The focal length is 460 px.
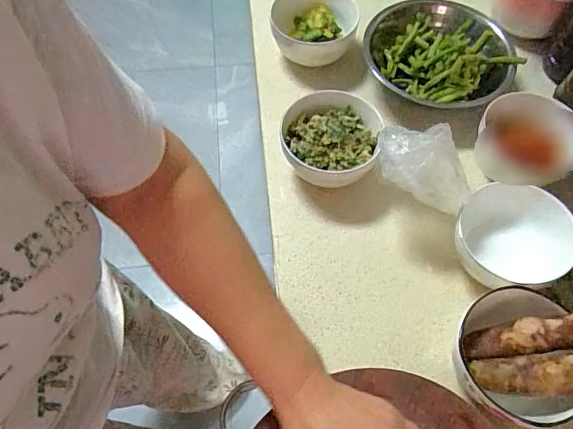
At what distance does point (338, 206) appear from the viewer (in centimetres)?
51.7

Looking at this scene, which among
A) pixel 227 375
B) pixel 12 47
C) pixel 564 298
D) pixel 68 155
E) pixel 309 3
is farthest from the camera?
pixel 227 375

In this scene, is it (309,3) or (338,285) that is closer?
(338,285)

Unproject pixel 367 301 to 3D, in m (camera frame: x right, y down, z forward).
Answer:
(0.084, 0.090, 0.468)

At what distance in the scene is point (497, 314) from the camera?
0.42 meters

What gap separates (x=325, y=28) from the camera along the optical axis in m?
0.60

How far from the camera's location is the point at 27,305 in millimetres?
250

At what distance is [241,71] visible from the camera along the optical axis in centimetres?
186.3

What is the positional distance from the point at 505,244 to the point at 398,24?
0.34 metres

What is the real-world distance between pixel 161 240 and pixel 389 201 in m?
0.27

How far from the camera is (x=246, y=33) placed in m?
1.84

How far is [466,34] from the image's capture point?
1.931ft

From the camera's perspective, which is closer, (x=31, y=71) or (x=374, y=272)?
(x=31, y=71)

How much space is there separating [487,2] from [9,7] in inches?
24.23

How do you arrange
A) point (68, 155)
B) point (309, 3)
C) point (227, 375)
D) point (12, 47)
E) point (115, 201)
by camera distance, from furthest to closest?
point (227, 375) → point (309, 3) → point (115, 201) → point (68, 155) → point (12, 47)

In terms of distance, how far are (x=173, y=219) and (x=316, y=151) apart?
0.21m

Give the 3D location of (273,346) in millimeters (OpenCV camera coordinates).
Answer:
(-9, 98, 339)

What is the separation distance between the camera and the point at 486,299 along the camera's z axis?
16.84 inches

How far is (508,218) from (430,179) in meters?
0.11

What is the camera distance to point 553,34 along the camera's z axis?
0.60 metres

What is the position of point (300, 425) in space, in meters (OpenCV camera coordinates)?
(0.011, 0.149, 0.321)

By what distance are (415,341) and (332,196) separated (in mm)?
180

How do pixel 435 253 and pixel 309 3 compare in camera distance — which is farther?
pixel 309 3
